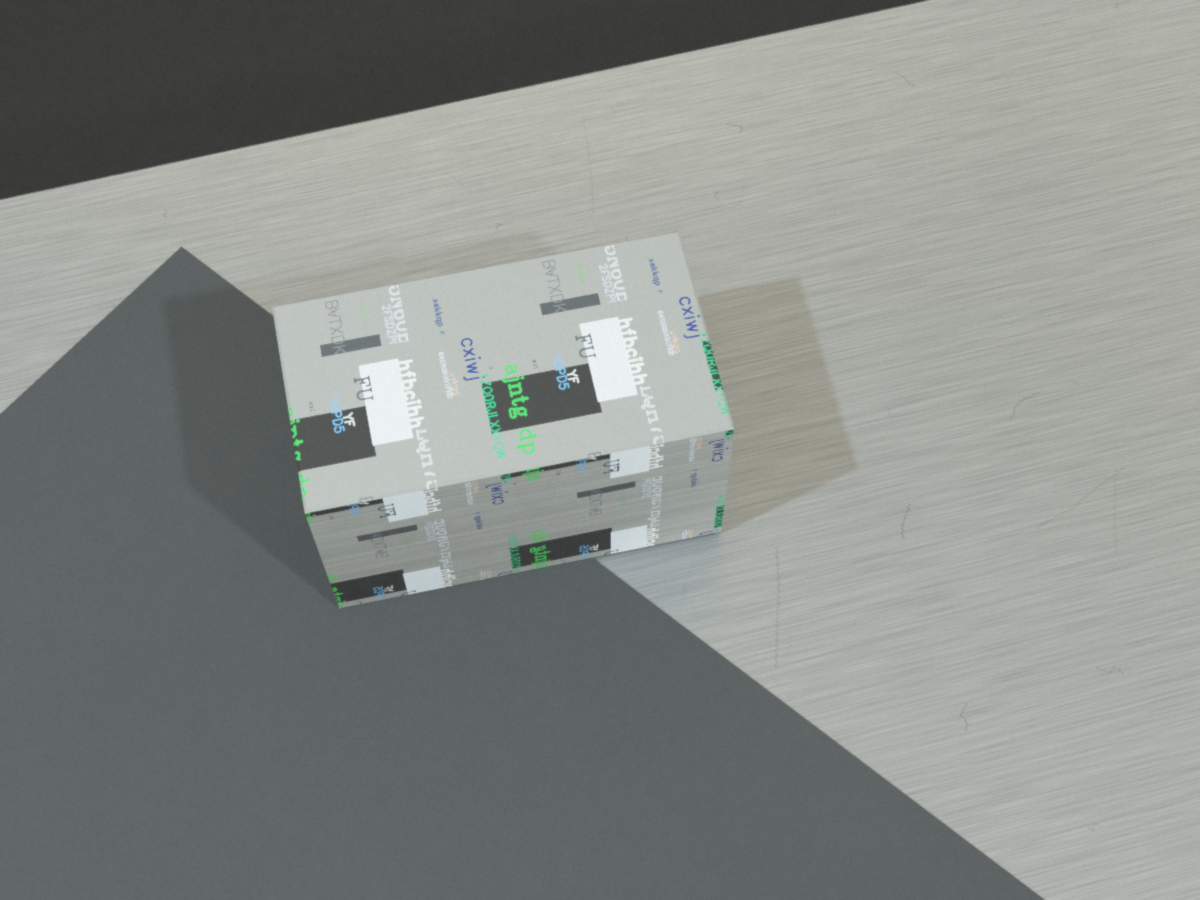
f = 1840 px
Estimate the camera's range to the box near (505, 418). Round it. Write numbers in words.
fifty-three centimetres
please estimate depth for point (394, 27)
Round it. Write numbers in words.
one hundred seventy-four centimetres
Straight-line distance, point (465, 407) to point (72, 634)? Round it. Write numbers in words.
fifteen centimetres
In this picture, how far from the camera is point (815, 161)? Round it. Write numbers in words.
sixty-five centimetres
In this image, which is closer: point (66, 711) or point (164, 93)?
point (66, 711)
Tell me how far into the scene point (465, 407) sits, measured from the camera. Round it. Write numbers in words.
fifty-three centimetres
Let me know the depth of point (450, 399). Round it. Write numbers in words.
fifty-three centimetres
